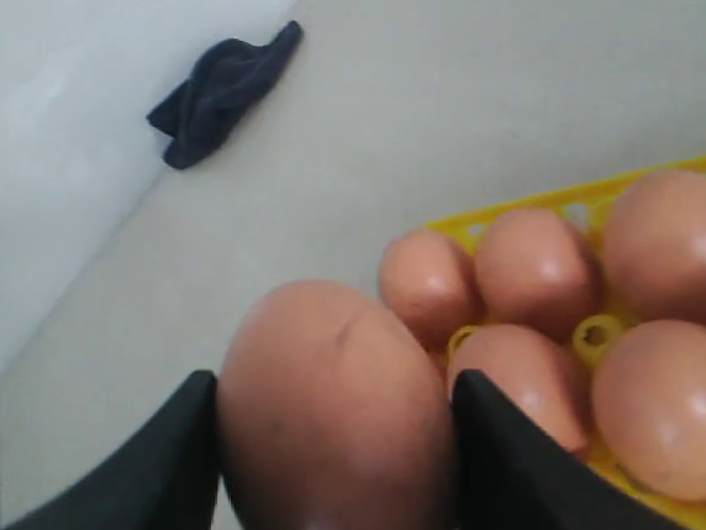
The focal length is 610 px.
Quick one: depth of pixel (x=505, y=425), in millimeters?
approximately 94 millimeters

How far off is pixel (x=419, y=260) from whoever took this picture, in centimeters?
approximately 24.3 centimeters

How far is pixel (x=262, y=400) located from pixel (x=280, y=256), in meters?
approximately 0.361 meters

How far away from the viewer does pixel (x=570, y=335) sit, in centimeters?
approximately 21.5 centimeters

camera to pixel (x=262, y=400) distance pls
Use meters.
approximately 0.096 meters

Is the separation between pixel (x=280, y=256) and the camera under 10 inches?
no

